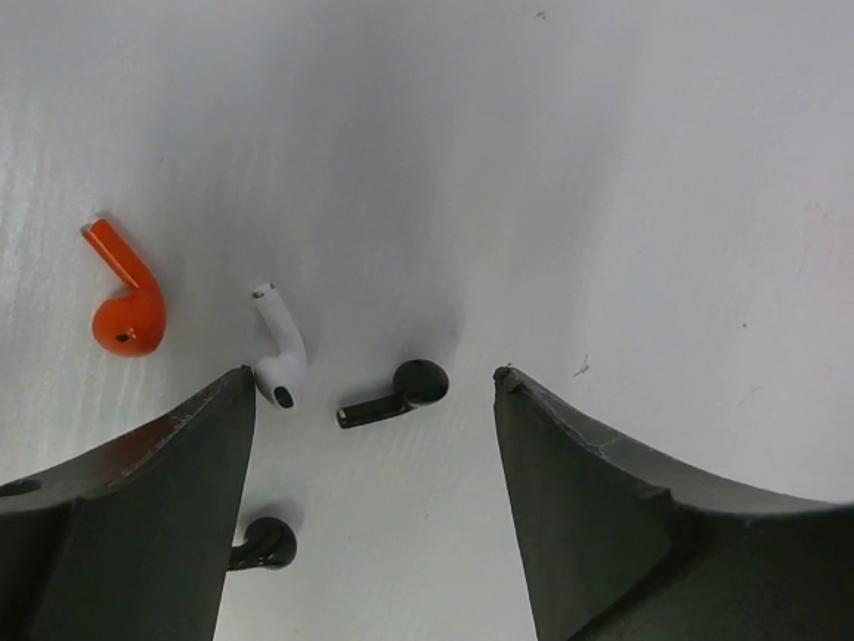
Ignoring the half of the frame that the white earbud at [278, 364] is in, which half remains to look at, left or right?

Right.

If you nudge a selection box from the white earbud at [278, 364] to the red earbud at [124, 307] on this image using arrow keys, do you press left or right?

Left.

